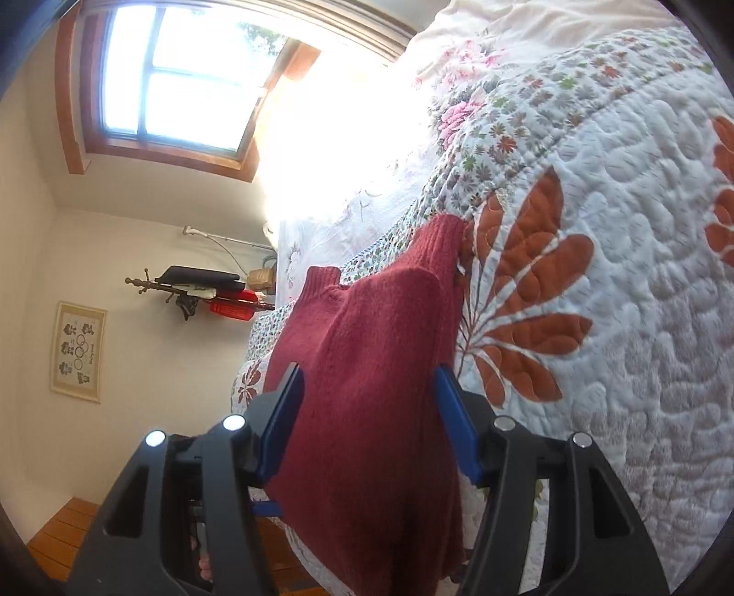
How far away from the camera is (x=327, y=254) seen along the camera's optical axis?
937 millimetres

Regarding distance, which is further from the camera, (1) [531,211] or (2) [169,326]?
(2) [169,326]

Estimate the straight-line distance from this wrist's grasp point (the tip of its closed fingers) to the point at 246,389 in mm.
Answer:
582

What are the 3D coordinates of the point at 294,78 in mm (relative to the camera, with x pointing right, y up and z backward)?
(-447, 1332, -1255)

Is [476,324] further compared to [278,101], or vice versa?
[278,101]

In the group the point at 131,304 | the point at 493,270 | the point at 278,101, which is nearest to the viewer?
the point at 493,270

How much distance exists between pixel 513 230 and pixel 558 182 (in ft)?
0.147

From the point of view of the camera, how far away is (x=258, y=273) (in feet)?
9.210

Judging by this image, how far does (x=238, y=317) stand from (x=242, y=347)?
1.132 ft

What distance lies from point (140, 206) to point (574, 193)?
127.93 inches

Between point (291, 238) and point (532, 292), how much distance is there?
4.373 ft

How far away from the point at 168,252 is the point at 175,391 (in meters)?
1.389

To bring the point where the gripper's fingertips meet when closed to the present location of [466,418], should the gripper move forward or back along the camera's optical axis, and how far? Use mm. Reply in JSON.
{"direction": "back", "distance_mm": 47}

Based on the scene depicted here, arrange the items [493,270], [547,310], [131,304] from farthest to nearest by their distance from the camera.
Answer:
[131,304], [493,270], [547,310]

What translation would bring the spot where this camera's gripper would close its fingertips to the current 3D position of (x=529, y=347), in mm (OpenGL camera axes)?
(99, 7, -25)

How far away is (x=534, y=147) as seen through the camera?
0.452 feet

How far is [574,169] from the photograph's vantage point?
0.117 metres

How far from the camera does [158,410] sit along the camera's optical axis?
188.5 centimetres

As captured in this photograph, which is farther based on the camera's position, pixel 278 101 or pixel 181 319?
pixel 181 319

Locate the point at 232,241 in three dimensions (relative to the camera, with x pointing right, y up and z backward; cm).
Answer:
(-149.6, 64.4, -278.6)

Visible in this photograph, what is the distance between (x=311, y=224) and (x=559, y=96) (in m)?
1.102

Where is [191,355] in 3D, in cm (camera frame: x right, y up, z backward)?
(-167.0, -52.0, -224.6)

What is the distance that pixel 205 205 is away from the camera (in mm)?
2292

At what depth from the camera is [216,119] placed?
1.597 m

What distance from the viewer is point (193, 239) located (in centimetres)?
252.5

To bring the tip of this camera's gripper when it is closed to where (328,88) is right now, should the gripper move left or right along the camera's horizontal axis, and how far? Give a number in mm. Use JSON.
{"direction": "left", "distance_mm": 246}

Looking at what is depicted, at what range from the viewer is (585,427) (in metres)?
0.122
